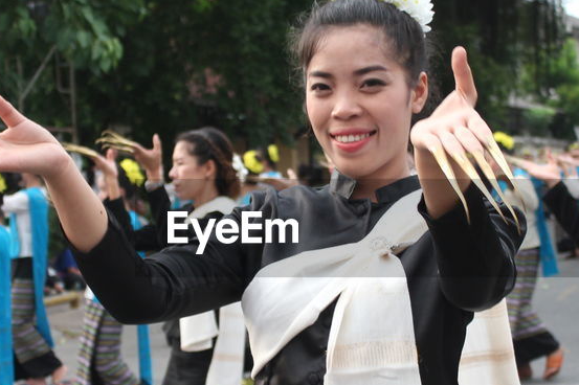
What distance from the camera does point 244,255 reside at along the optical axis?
2.60 metres

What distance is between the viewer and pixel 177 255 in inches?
98.6

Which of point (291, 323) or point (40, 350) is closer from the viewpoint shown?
point (291, 323)

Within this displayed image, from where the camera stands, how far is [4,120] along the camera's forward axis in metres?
2.20

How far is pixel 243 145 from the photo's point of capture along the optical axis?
22.3 m

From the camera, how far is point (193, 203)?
20.0ft

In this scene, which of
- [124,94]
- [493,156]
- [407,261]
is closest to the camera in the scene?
[493,156]

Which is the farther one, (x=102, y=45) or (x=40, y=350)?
(x=102, y=45)

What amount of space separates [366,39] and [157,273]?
53 cm

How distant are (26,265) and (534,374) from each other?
4.09 meters

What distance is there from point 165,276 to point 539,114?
6432 centimetres

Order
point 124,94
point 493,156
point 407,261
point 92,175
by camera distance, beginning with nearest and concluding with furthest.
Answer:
point 493,156
point 407,261
point 92,175
point 124,94

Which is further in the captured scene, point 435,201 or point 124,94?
point 124,94

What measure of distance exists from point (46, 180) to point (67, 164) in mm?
39

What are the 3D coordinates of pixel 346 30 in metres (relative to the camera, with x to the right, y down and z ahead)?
(0.10, -0.27, 2.47)

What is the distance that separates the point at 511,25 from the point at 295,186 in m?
29.4

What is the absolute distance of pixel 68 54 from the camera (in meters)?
13.9

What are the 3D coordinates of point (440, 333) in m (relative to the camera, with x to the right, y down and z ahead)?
(0.26, 0.24, 2.47)

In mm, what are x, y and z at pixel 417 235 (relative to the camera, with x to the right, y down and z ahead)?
(213, 72, 2417)

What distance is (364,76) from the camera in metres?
2.41

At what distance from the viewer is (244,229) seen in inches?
101

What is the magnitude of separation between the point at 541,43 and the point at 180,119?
506 inches

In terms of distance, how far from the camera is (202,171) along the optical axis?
5.92m
